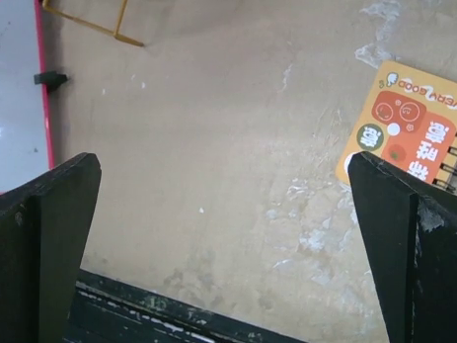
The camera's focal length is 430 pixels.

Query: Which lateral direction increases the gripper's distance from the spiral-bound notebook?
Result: left
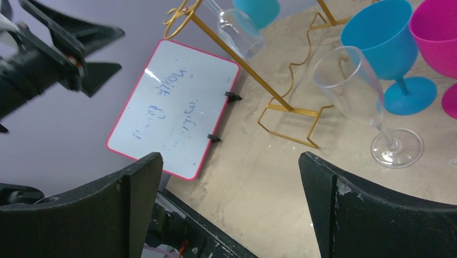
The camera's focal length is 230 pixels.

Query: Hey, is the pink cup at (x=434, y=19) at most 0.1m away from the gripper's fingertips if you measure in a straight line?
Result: no
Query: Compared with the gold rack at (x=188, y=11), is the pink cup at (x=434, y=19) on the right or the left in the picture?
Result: right
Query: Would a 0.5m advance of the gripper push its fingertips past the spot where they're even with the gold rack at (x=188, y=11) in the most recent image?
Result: yes
